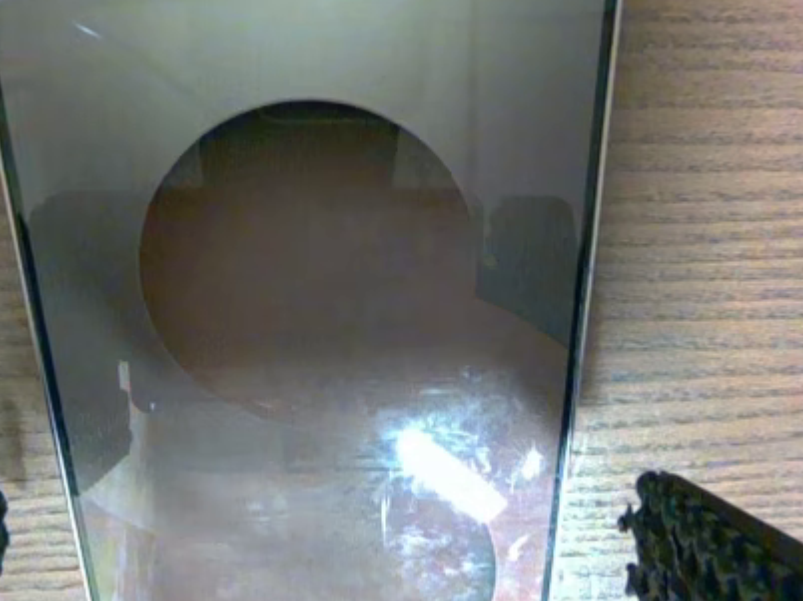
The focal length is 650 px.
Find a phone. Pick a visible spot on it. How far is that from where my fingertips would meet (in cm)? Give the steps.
Where the fingertips would meet: at (320, 507), depth ≈ 9.5 cm
Phone: at (298, 96), depth ≈ 8.5 cm
Ahead = object depth − fingertip depth = 8.5 − 9.5 = -1.0 cm
Right of the fingertips ≈ -0.3 cm
Down from the fingertips ≈ -5.7 cm
Straight-line distance = √(ahead² + right² + down²) = √((-1.0)² + (-0.3)² + (-5.7)²) = 5.8 cm
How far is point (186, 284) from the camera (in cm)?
9.3
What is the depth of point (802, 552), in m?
0.070
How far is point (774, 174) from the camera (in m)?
0.098
